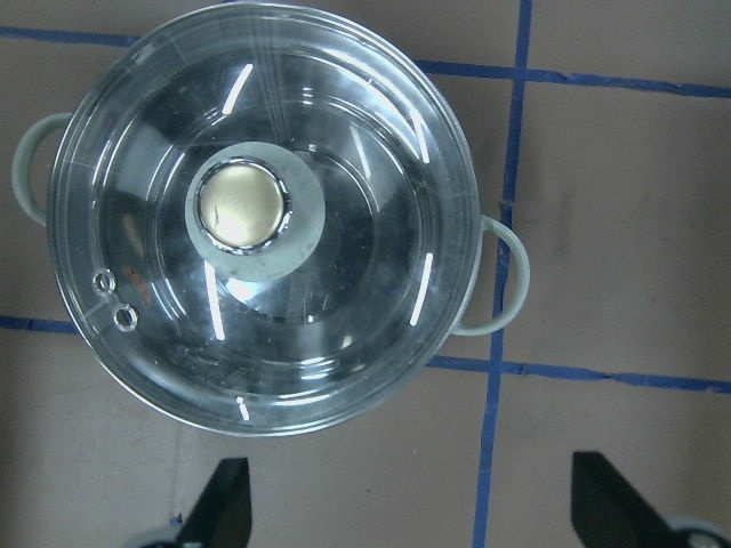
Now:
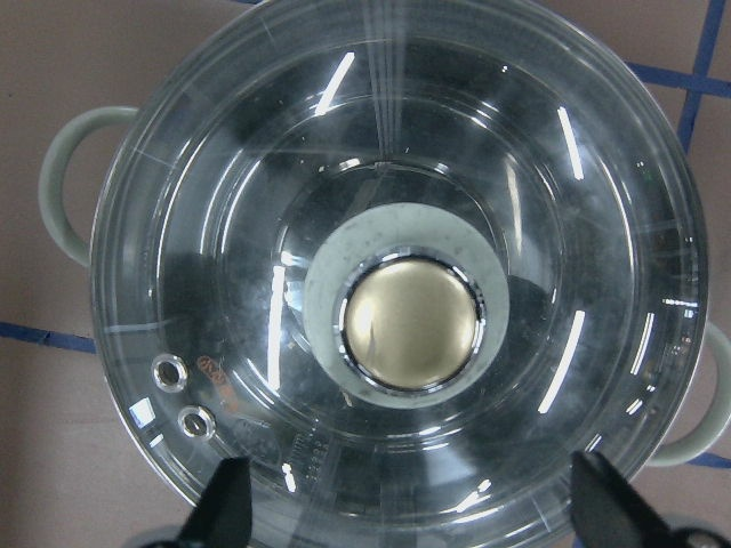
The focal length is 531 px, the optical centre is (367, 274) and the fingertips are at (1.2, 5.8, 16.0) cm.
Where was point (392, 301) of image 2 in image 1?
[227, 187]
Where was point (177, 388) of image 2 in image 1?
[109, 291]
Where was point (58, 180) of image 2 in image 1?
[25, 169]
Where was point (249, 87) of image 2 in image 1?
[161, 86]
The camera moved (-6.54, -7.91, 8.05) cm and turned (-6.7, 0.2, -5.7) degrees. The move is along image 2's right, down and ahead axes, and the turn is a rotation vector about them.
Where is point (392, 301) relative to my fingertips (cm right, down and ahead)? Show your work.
Match in image 1: (227, 187)
Lens distortion: small
With the camera's turn undone = (227, 187) rotated by (6.7, -0.2, 5.7) degrees = (234, 108)
Shift in y = 108 − 301 = -193 px
Pixels from centre = 108 − 274 = -166 px
Depth = (focal length × move down − pixels from centre × move ahead) / shift = (531 × (-7.91) − (-166) × 8.05) / (-193) = (-4200.21 − (-1336.3)) / (-193) = -2863.91 / (-193) = 14.8 cm
Right of the camera = (x − centre x) × depth / focal length = (392 − 367) × 14.8 / 531 = 0.7 cm
Down from the camera = (y − centre y) × depth / focal length = (301 − 274) × 14.8 / 531 = 0.8 cm
Offset = (right, down, depth) − fingertips = (0.7, 0.8, 14.8) − (1.2, 5.8, 16.0) = (-0.5, -5.0, -1.2) cm
Between the fingers? no
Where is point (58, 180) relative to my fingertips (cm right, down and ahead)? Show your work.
Match in image 1: (25, 169)
Lens distortion: small
With the camera's turn undone = (25, 169) rotated by (6.7, -0.2, 5.7) degrees = (26, 67)
Shift in y = 67 − 180 = -113 px
Pixels from centre = 67 − 274 = -207 px
Depth = (focal length × move down − pixels from centre × move ahead) / shift = (531 × (-7.91) − (-207) × 8.05) / (-113) = (-4200.21 − (-1666.35)) / (-113) = -2533.86 / (-113) = 22.4 cm
Right of the camera = (x − centre x) × depth / focal length = (58 − 367) × 22.4 / 531 = -13.0 cm
Down from the camera = (y − centre y) × depth / focal length = (180 − 274) × 22.4 / 531 = -4.0 cm
Offset = (right, down, depth) − fingertips = (-13.0, -4.0, 22.4) − (1.2, 5.8, 16.0) = (-14.2, -9.8, 6.4) cm
Between the fingers? no
